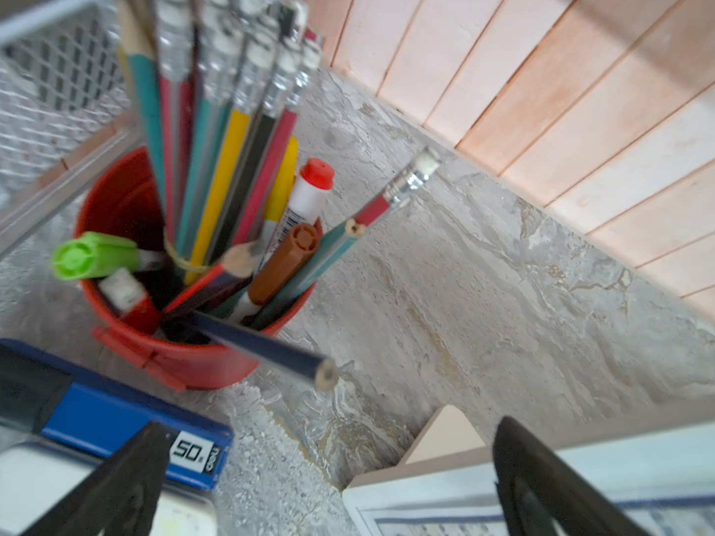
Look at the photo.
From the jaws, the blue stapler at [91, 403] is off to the left as seen in the photo.
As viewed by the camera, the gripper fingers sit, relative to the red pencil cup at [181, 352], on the right.
